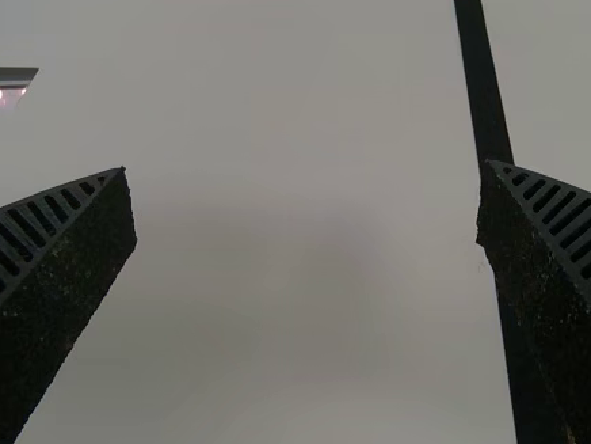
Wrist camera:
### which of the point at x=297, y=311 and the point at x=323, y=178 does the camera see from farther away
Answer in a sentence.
Comparing the point at x=323, y=178 and the point at x=297, y=311, the more distant object is the point at x=323, y=178.

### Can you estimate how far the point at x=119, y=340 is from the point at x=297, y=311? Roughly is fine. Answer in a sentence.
From the point at x=297, y=311 to the point at x=119, y=340 it is 10 cm.

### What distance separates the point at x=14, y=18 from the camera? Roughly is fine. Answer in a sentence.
The point at x=14, y=18 lies at roughly 48 cm from the camera.

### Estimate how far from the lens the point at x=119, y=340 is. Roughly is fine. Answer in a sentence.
The point at x=119, y=340 lies at roughly 30 cm from the camera.

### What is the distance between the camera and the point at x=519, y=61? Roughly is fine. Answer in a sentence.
Along the camera's viewing axis, the point at x=519, y=61 is 41 cm out.

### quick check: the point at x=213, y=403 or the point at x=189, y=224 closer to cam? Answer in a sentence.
Of the point at x=189, y=224 and the point at x=213, y=403, the one nearer the lens is the point at x=213, y=403.

